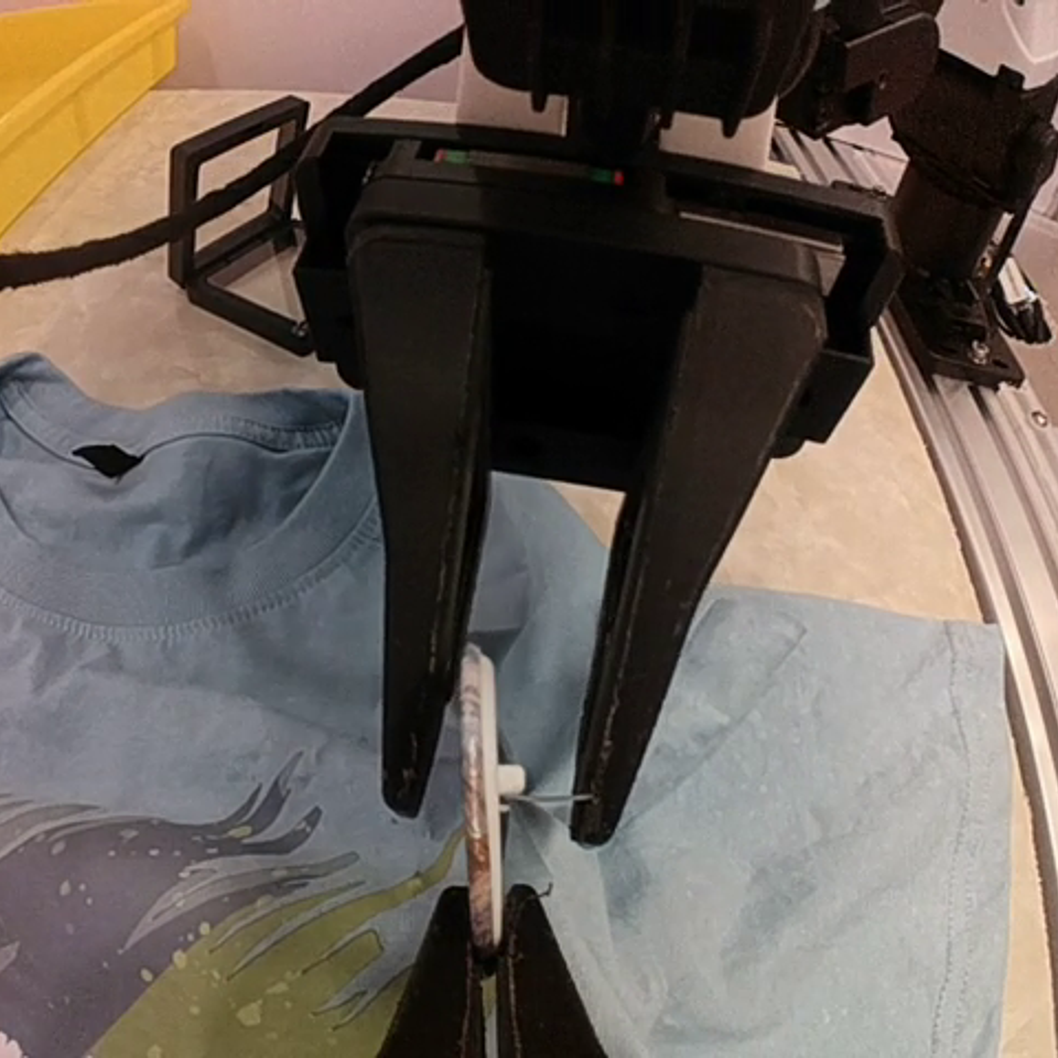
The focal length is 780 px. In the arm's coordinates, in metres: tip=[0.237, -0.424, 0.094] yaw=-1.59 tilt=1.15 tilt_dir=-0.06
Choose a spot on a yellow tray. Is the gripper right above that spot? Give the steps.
Yellow tray: pixel (29, 111)
Going straight down, the gripper lands at: (485, 915)
Error right in the image ≈ -0.228 m
Error up in the image ≈ 0.352 m
Image right, in the arm's axes = (cos(yaw), sin(yaw)) = (cos(-1.59), sin(-1.59)) = (-0.019, -1.000)
Image up, in the arm's axes = (-sin(yaw), cos(yaw)) = (1.000, -0.019)
Move = error right · image right + error up · image up = -0.228 · (-0.019, -1.000) + 0.352 · (1.000, -0.019) = (0.356, 0.221) m
Target = tip + move = (0.237, -0.424) + (0.356, 0.221) = (0.593, -0.203) m
Length of the move = √(0.356² + 0.221²) = 0.419 m
Lined up (within 0.02 m)? 0.419 ≥ 0.02, so no
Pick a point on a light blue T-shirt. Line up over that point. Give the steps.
Light blue T-shirt: pixel (80, 821)
Going straight down, the gripper lands at: (485, 915)
Error right in the image ≈ -0.094 m
Error up in the image ≈ 0.032 m
Image right, in the arm's axes = (cos(yaw), sin(yaw)) = (cos(-1.59), sin(-1.59)) = (-0.019, -1.000)
Image up, in the arm's axes = (-sin(yaw), cos(yaw)) = (1.000, -0.019)
Move = error right · image right + error up · image up = -0.094 · (-0.019, -1.000) + 0.032 · (1.000, -0.019) = (0.034, 0.093) m
Target = tip + move = (0.237, -0.424) + (0.034, 0.093) = (0.271, -0.331) m
Length of the move = √(0.034² + 0.093²) = 0.099 m
Lined up before the move (within 0.02 m)? 0.099 ≥ 0.02, so no
